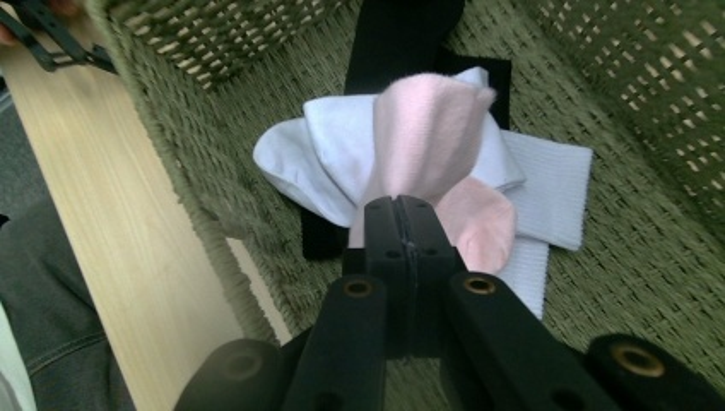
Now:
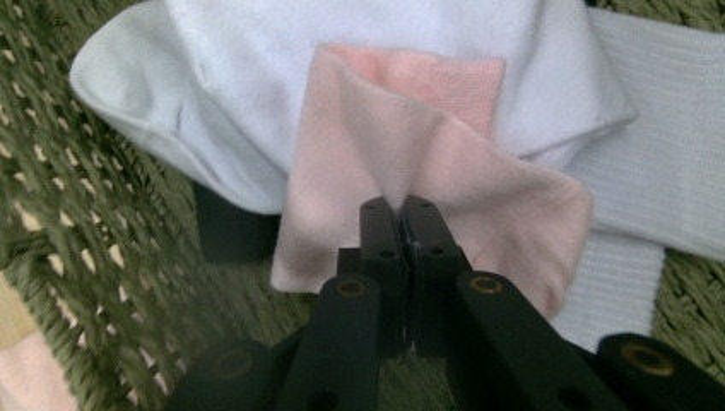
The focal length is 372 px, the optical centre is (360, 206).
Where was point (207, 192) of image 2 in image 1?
[309, 216]
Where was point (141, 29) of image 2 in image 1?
[283, 134]
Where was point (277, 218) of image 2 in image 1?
[349, 229]
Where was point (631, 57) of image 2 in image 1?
[525, 153]
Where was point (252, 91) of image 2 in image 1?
[345, 164]
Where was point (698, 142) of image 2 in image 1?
[558, 193]
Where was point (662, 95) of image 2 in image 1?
[540, 171]
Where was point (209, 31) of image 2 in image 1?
[327, 137]
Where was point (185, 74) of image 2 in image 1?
[304, 155]
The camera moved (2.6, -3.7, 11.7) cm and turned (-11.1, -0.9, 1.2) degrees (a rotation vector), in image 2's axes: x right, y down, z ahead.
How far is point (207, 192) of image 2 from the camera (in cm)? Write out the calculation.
Match in image 1: (309, 216)
Lens distortion: small
With the camera's turn undone = (309, 216) rotated by (11.1, 0.9, -1.2) degrees = (314, 144)
Disparity in x = 314 − 207 = 107 px
Pixels from centre = 314 − 360 = -46 px
Depth = (focal length × move right − pixels from centre × move ahead) ÷ disparity = (372 × 2.6 − (-46) × 11.7) ÷ 107 = (967.2 − (-538.2)) ÷ 107 = 1505.4 ÷ 107 = 14.1 cm
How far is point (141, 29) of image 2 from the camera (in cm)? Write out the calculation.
Match in image 1: (283, 134)
Lens distortion: small
With the camera's turn undone = (283, 134) rotated by (11.1, 0.9, -1.2) degrees = (282, 57)
Disparity in x = 282 − 141 = 141 px
Pixels from centre = 282 − 360 = -78 px
Depth = (focal length × move right − pixels from centre × move ahead) ÷ disparity = (372 × 2.6 − (-78) × 11.7) ÷ 141 = (967.2 − (-912.6)) ÷ 141 = 1879.8 ÷ 141 = 13.3 cm
